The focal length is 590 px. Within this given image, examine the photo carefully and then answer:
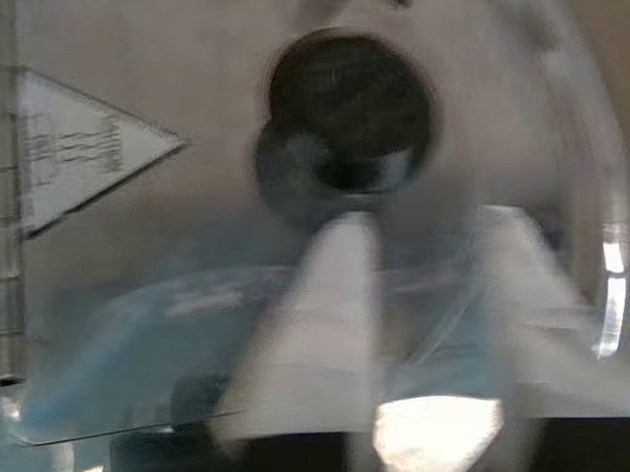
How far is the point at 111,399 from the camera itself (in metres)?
0.14

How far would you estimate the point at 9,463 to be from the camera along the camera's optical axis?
0.447 feet

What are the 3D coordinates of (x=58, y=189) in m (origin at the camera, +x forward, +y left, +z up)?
(0.159, 0.066, 0.012)

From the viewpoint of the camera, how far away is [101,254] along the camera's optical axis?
156 mm

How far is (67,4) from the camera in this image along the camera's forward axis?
0.575ft

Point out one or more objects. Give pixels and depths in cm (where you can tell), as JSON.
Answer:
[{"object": "engraved triangle", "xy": [80, 148], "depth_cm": 16.4}, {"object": "black knob", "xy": [349, 114]}]

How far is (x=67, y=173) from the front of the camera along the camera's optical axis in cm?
16.1

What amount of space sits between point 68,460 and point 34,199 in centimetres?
6.6

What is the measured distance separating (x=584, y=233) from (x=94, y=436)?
155mm

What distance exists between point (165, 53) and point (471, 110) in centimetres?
9.6

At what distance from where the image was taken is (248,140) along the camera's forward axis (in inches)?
6.79

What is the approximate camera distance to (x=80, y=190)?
160mm

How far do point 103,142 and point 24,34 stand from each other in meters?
0.04

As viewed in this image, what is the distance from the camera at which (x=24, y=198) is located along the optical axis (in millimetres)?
157

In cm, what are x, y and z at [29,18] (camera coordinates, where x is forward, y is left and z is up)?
(17.2, 7.8, 6.0)
